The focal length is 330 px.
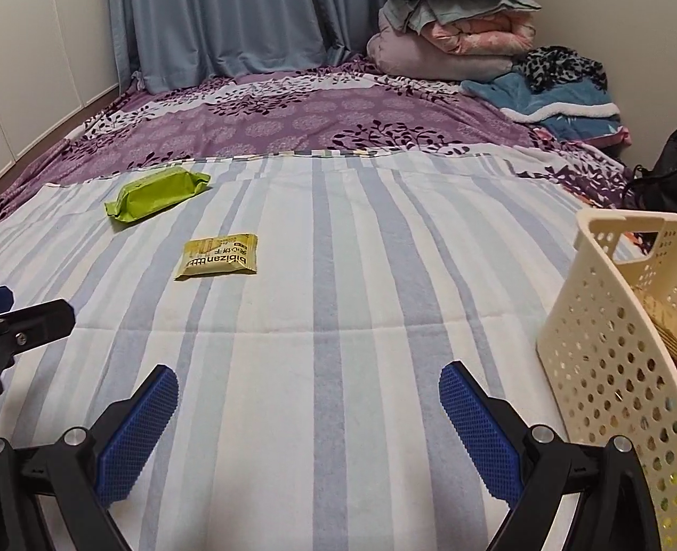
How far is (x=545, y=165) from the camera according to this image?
630 millimetres

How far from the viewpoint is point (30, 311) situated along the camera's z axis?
0.315 ft

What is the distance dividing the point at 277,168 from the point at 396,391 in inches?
18.87

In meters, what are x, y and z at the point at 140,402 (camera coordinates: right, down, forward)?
(-0.058, 0.038, 0.079)

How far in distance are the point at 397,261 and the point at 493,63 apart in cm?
115.6

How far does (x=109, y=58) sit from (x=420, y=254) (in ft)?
5.089

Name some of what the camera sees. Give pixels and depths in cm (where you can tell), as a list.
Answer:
- flat yellow biscuit packet (218, 256): 27.2 cm
- purple floral cover (309, 118): 77.6 cm
- cream perforated basket (629, 347)
- green packet (158, 194): 37.2 cm

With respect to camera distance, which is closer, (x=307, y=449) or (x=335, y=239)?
(x=307, y=449)

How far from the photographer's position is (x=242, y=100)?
915 millimetres

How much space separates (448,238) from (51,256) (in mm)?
483

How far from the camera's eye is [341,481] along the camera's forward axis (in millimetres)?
152

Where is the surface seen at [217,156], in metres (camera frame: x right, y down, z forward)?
(-0.256, -0.258, 0.641)

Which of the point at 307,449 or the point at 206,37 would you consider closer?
the point at 307,449

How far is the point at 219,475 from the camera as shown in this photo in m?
0.151

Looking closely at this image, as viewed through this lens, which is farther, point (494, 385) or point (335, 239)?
point (335, 239)

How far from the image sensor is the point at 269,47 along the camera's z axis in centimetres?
113.6

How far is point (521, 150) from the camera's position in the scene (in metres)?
0.662

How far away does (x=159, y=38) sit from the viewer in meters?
0.986
